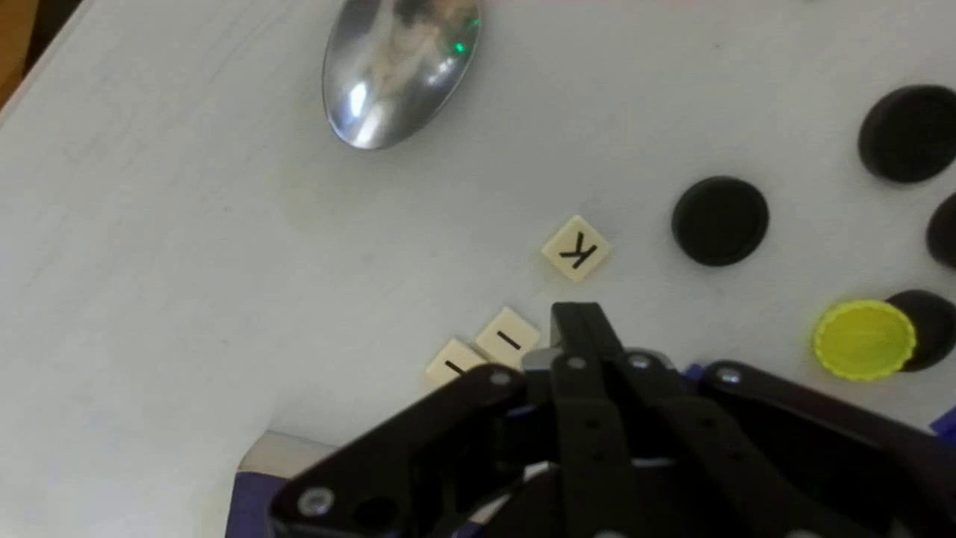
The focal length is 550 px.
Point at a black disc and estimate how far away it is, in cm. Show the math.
Pixel: (721, 222)
Endpoints: (686, 254), (755, 186)
Size in the image = sqrt((755 - 686)^2 + (254 - 186)^2) = 97 px
True size: about 3.2 cm
Depth = focal length * true size / size in the image = 550 * 3.2 / 97 = 18.1 cm
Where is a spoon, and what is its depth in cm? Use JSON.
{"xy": [399, 75], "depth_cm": 15.8}
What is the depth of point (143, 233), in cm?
19.8
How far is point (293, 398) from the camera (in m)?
0.221
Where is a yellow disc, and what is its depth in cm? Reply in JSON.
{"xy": [864, 341], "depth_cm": 20.3}
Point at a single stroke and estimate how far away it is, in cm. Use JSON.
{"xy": [507, 338], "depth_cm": 20.9}
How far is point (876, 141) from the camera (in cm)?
18.1
